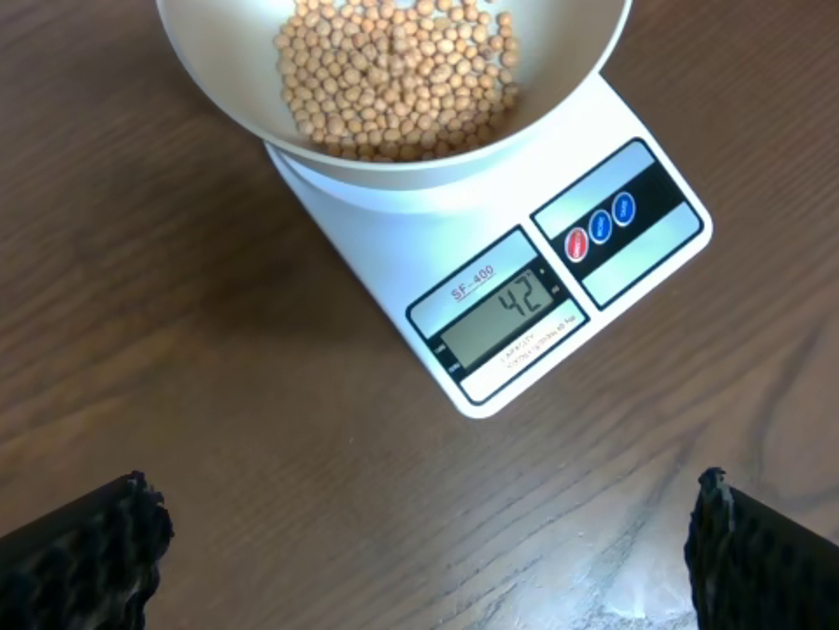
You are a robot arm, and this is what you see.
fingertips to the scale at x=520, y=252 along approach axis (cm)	17.6
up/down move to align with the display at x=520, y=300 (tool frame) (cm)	3.5 down
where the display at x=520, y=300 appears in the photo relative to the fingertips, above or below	above
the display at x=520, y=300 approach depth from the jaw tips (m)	0.165
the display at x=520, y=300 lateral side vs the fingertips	right
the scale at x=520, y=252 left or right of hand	right
